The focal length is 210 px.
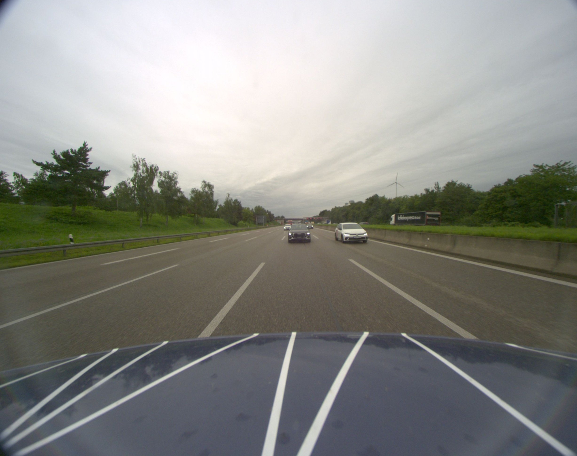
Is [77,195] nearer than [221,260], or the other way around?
[221,260]

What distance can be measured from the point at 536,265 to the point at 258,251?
1152 cm

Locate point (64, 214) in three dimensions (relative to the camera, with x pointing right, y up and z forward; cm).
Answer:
(-2834, 171, 2789)

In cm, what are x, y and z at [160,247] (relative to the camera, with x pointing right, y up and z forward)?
(-1044, -160, 1779)

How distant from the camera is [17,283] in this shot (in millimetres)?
7322

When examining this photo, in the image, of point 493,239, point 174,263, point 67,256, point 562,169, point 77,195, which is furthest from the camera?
point 562,169

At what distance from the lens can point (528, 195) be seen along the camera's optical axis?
33955 millimetres

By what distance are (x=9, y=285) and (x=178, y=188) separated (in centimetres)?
3777

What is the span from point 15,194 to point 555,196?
11353 centimetres

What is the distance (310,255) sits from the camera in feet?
35.3

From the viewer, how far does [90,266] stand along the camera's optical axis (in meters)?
10.1

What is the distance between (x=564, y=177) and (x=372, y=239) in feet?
125

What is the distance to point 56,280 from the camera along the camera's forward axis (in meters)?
7.58

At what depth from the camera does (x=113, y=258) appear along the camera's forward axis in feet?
41.4

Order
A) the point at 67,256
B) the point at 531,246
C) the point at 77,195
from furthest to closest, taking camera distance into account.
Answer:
the point at 77,195, the point at 67,256, the point at 531,246

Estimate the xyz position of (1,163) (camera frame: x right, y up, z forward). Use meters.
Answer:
(-50.43, 11.40, 38.89)

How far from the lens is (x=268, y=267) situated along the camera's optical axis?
823cm

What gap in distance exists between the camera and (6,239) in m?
16.0

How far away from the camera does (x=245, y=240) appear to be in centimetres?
2269

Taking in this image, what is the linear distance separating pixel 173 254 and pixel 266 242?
7.70 metres

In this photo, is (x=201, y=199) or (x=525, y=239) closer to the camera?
(x=525, y=239)

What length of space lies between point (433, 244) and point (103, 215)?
4185 centimetres

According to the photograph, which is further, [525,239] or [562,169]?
[562,169]
